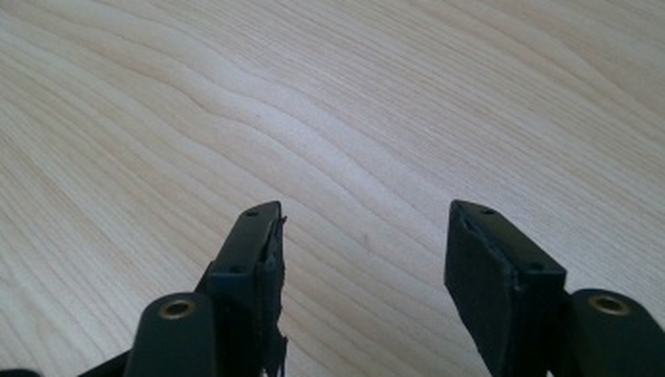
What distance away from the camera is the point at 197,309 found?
0.07 meters

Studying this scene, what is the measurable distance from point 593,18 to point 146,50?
8.67 inches

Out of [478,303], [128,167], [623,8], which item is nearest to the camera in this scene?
[478,303]

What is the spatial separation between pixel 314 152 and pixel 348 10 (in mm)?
83

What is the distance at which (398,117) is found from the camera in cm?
18.6

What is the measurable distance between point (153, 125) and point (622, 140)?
20.5 cm

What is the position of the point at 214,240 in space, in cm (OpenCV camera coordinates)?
(-4.7, 2.1, 16.6)

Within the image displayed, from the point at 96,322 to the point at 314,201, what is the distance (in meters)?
0.10

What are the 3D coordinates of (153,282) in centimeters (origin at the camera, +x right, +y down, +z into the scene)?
(-7.0, 3.7, 16.0)

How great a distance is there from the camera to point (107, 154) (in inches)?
7.32

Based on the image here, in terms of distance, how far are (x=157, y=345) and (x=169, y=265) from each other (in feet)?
0.36

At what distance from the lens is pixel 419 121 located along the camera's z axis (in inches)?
7.26

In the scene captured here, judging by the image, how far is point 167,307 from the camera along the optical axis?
68 millimetres

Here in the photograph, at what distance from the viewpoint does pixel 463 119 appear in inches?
7.24

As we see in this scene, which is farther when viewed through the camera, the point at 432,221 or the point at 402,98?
the point at 402,98

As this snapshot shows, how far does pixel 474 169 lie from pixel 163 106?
0.471 ft

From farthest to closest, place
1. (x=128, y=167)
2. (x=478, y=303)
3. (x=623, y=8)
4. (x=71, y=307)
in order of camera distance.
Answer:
(x=623, y=8) → (x=128, y=167) → (x=71, y=307) → (x=478, y=303)

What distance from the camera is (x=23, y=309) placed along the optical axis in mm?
158

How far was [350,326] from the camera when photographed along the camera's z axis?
0.15 meters

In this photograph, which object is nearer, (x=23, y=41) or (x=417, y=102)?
(x=417, y=102)

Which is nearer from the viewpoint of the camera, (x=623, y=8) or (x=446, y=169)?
(x=446, y=169)

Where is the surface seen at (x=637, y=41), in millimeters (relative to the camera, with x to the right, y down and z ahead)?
(142, -69, 196)

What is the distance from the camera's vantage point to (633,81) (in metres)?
0.19
